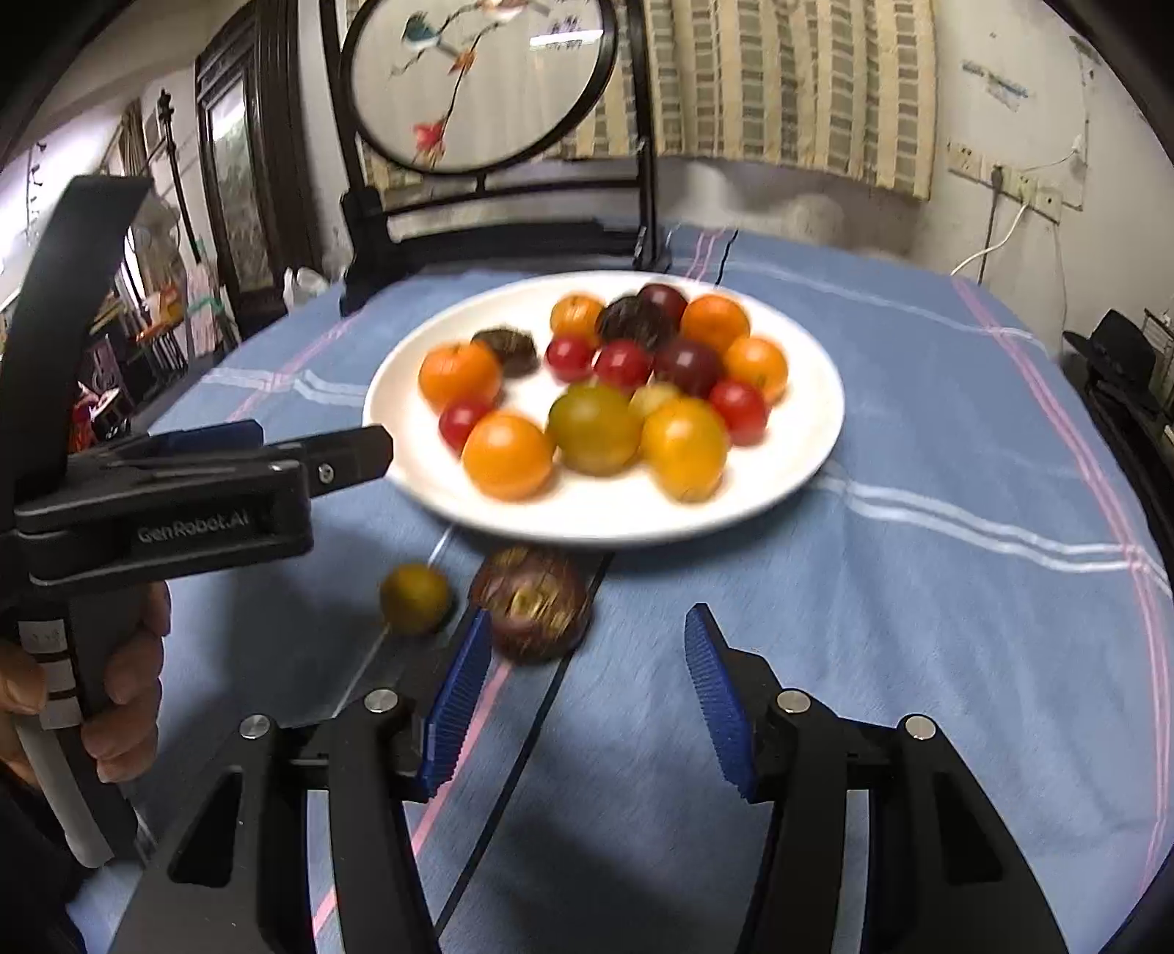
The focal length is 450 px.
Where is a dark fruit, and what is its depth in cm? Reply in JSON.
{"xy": [533, 602], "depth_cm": 14.4}
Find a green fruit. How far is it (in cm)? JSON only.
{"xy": [415, 599], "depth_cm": 15.0}
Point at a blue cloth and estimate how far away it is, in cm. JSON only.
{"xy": [918, 661], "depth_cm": 12.7}
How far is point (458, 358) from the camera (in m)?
0.218
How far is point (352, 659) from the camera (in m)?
0.151
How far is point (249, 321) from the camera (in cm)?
134.2
